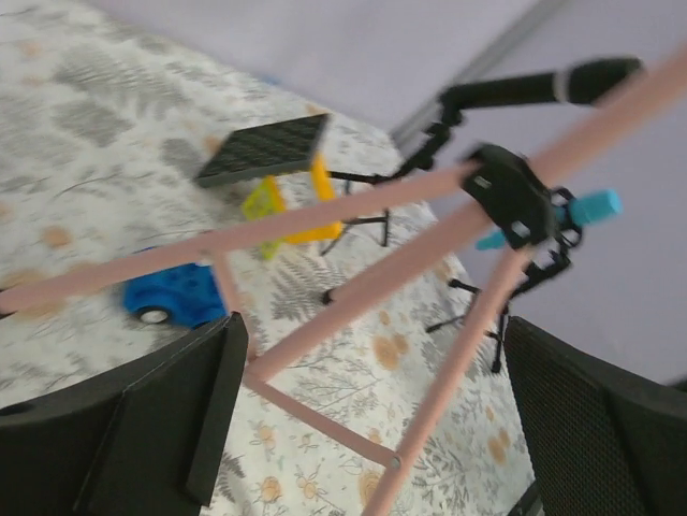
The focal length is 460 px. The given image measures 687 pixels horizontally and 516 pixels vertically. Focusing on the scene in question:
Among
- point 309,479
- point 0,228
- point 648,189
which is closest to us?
point 0,228

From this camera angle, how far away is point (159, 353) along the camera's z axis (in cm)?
11.1

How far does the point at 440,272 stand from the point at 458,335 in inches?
22.22

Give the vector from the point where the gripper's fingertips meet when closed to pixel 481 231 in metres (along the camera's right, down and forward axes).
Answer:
(0.066, -0.035, 0.098)

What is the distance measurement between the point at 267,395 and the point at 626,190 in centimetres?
74.1

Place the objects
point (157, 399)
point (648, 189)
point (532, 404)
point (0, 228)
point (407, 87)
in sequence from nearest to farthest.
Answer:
point (157, 399)
point (532, 404)
point (0, 228)
point (648, 189)
point (407, 87)

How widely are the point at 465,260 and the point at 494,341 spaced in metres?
0.210

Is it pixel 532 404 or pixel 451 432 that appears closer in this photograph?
pixel 532 404

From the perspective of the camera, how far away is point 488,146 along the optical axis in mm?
228

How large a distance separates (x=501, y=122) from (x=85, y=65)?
28.75 inches

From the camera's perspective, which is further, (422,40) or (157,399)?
(422,40)

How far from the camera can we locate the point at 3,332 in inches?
11.87

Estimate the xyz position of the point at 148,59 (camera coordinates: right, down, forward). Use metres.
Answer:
(-0.230, -0.235, 0.566)

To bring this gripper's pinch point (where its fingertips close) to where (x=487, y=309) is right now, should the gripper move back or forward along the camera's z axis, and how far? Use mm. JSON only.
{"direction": "forward", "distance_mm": 94}

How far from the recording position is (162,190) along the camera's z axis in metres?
0.462

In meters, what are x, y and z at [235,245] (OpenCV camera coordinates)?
(-0.058, -0.007, 0.257)

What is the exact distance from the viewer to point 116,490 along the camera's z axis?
79 mm

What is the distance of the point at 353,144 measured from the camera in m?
0.851

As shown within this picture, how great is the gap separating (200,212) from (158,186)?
0.045 metres

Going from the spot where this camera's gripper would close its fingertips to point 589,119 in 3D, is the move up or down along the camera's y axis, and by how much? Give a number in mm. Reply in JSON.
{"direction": "up", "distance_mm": 86}

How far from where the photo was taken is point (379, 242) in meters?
0.709

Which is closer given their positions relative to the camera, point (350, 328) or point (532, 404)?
point (532, 404)

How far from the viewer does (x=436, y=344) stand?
657 millimetres

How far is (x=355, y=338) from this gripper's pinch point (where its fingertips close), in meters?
0.397

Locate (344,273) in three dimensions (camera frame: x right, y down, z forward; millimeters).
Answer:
(2, 20, 596)

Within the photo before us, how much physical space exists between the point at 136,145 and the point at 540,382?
46.3 cm

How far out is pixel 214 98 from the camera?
61.9cm
